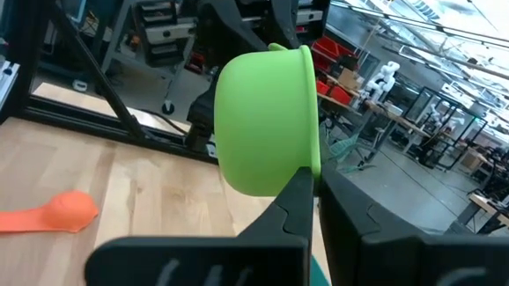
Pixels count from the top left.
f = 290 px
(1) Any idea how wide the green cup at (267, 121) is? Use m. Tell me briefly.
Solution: Edge to edge, the green cup at (267, 121) spans 0.043 m.
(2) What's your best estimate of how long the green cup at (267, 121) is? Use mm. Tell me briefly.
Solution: End to end, the green cup at (267, 121) spans about 62 mm.
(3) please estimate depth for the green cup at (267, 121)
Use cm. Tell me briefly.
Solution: The depth of the green cup at (267, 121) is 10.9 cm.
